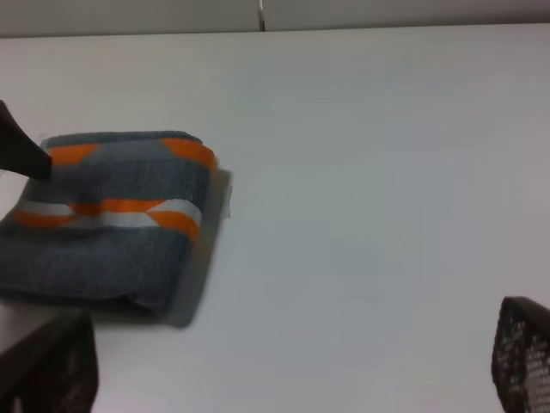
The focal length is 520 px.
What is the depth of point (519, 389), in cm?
10.1
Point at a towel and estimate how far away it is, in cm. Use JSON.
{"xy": [101, 234], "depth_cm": 43.7}
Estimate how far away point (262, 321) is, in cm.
40.9
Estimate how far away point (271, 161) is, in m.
0.517
